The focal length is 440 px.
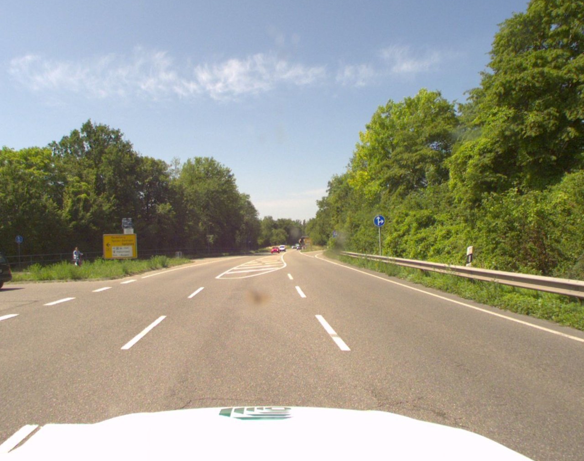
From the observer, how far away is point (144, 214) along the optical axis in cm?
5503

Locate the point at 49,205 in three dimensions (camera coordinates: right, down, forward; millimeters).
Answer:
(-20167, -2060, 34855)

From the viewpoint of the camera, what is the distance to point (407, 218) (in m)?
25.2

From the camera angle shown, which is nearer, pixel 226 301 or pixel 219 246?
pixel 226 301

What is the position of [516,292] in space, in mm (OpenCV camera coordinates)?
(4920, 1383, 10387)

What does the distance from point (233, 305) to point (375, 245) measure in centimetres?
1923

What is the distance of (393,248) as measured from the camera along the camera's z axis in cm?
2457

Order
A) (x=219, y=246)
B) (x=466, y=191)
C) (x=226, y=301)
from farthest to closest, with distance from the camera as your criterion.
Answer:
1. (x=219, y=246)
2. (x=466, y=191)
3. (x=226, y=301)

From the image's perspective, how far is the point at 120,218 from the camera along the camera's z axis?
1767 inches

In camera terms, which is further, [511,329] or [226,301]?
[226,301]

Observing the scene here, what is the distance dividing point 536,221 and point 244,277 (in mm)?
11016

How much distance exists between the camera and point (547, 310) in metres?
8.65

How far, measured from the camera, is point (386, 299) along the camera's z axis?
37.6 feet

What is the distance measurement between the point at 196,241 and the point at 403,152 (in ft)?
133

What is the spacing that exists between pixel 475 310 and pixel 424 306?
3.47ft

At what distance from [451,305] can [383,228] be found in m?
19.9

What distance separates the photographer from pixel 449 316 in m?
8.99

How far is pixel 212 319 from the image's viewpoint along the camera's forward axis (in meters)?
8.50

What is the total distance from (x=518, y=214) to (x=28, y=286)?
57.5 ft

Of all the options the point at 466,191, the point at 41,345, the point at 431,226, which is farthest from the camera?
the point at 431,226

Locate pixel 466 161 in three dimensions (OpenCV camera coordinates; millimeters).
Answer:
(6930, -2745, 18719)

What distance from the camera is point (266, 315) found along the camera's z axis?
29.3ft
